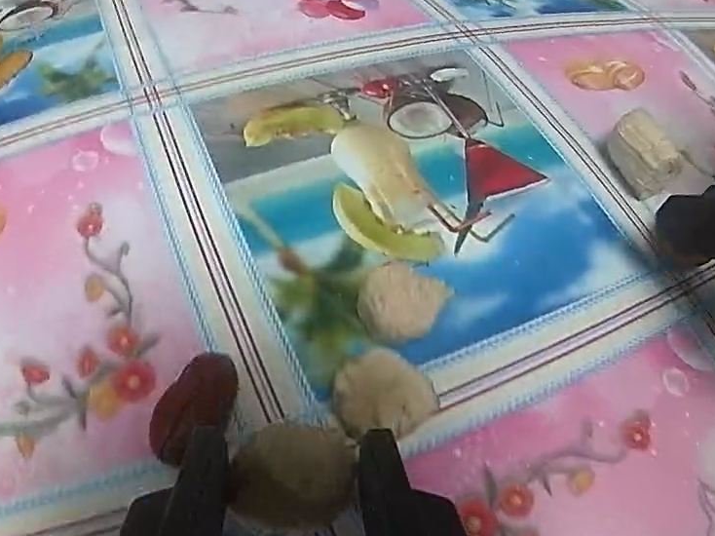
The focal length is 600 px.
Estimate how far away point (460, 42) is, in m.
0.250
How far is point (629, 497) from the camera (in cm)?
13.6
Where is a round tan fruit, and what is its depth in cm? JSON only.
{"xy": [292, 485], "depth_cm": 11.7}
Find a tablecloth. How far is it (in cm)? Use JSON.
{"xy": [8, 315], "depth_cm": 16.7}
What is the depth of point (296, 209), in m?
0.191
